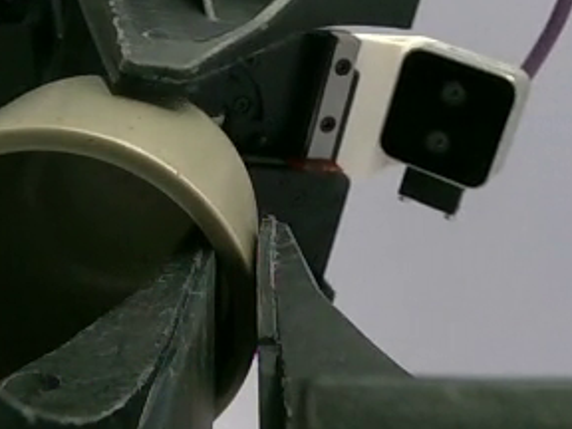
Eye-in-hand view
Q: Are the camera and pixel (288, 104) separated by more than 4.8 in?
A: yes
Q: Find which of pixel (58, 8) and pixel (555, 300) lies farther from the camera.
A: pixel (555, 300)
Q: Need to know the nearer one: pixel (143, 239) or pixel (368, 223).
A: pixel (143, 239)
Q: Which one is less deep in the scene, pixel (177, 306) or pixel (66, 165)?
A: pixel (177, 306)
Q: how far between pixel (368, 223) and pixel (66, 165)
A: 22.4 in
